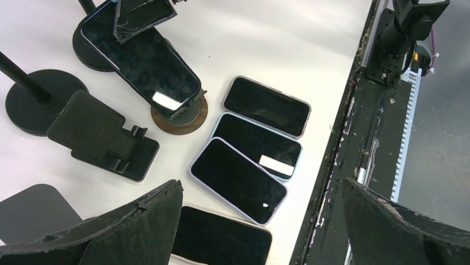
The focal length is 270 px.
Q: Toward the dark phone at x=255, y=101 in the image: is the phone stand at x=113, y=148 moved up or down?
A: Up.
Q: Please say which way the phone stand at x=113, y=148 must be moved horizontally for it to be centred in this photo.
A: Right.
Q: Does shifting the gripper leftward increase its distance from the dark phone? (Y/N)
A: N.
